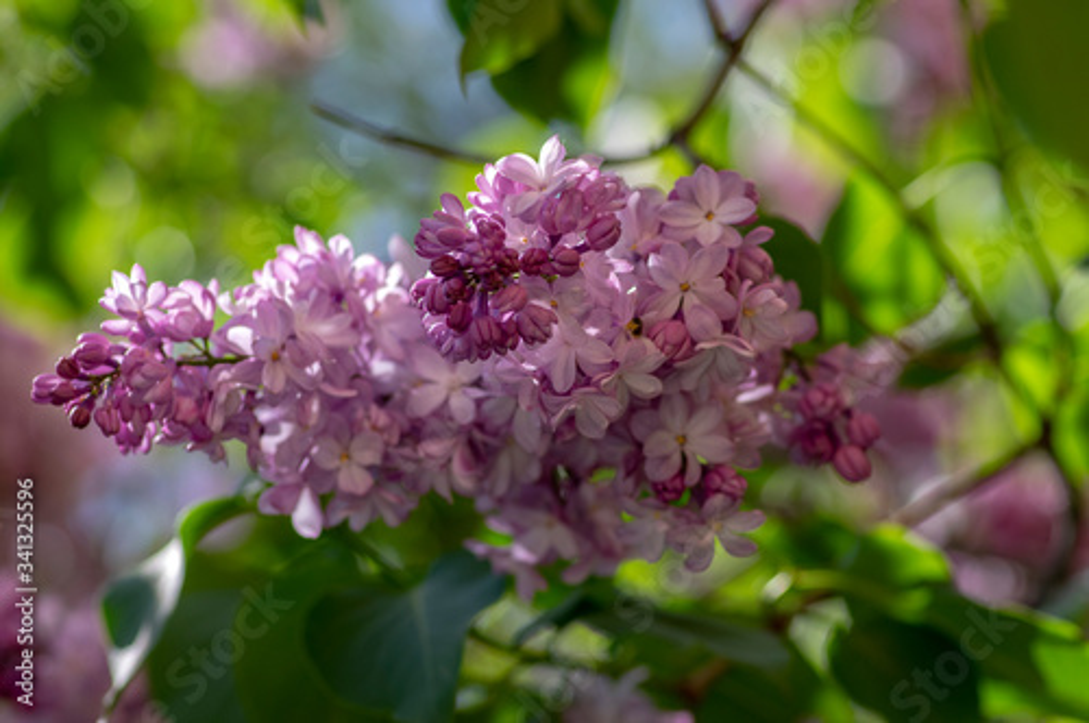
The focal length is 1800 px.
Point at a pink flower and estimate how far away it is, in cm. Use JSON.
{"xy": [708, 207], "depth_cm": 32.2}
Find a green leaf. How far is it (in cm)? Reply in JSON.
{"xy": [155, 591], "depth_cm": 38.5}
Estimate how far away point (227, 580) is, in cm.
41.0
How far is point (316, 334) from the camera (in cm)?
33.2
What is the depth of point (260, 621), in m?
0.392
